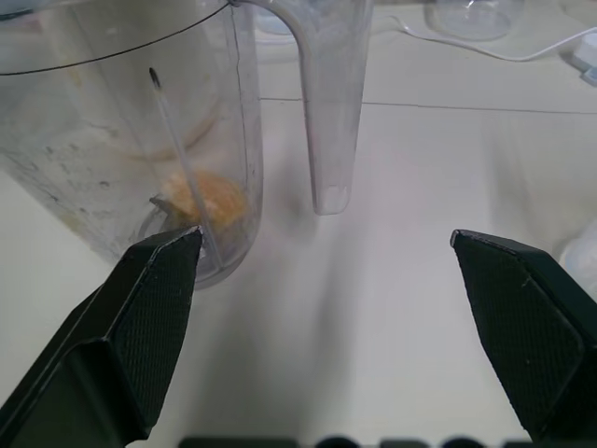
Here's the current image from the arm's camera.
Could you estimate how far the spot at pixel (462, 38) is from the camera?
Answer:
The depth is 416 millimetres.
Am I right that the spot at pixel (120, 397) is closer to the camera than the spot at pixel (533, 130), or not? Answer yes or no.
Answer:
yes
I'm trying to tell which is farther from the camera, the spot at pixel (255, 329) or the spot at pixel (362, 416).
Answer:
The spot at pixel (255, 329) sits farther back.
